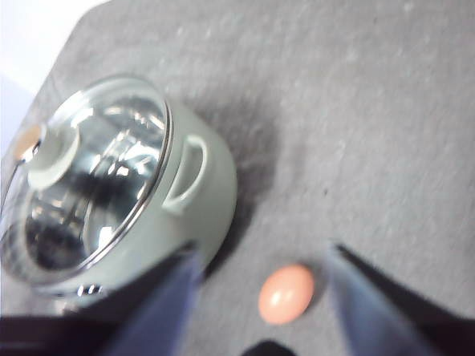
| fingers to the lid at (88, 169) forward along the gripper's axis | 12 inches. |
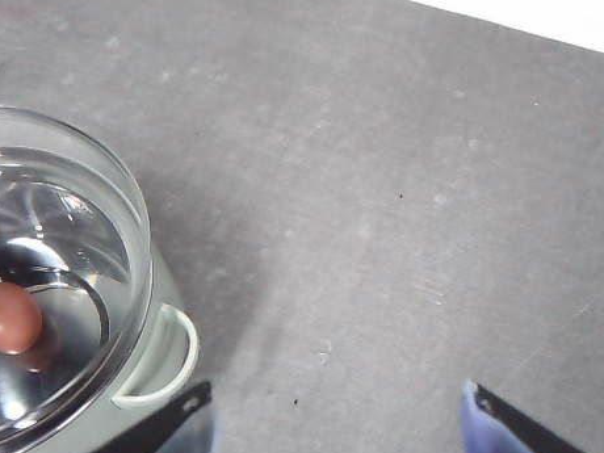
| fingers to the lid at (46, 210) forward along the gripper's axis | 13 inches. |
